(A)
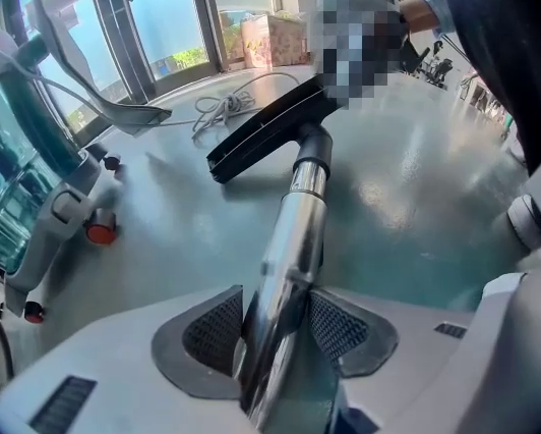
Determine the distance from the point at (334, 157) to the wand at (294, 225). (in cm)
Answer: 15.7 cm
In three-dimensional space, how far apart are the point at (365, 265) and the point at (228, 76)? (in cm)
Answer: 156.2 cm
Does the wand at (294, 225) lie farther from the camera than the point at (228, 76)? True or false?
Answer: false
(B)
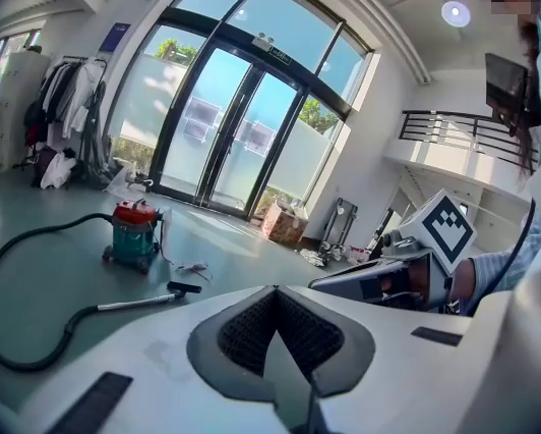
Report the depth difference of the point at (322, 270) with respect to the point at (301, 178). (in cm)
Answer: -61.5 cm
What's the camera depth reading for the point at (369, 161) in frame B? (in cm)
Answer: 260.6 cm
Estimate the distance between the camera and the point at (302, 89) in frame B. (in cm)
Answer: 203.3 cm
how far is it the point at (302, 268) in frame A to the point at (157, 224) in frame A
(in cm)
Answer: 18.8 cm
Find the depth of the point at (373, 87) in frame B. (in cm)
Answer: 201.2 cm
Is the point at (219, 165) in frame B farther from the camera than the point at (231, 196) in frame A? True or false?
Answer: true
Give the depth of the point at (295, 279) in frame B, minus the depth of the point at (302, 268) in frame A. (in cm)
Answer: 157.4 cm
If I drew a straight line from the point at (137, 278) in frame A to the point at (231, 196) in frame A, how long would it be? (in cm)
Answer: 15.1 cm
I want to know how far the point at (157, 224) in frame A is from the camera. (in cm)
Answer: 17.6 cm
